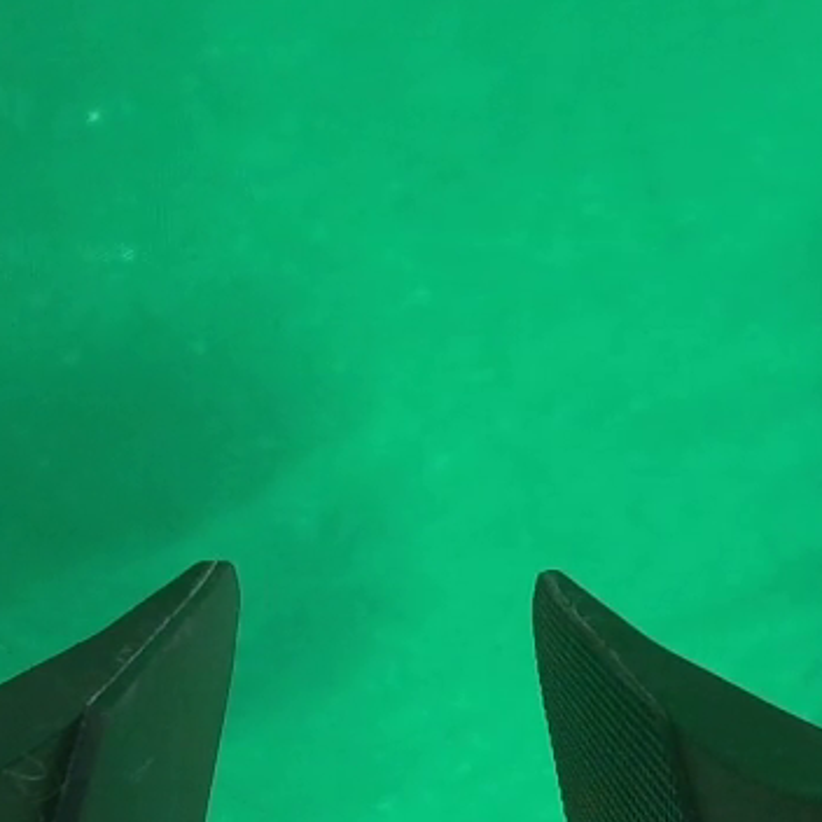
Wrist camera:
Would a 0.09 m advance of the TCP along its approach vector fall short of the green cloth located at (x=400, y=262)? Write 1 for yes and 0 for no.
0
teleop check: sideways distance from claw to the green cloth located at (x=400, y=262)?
Right 0.004 m
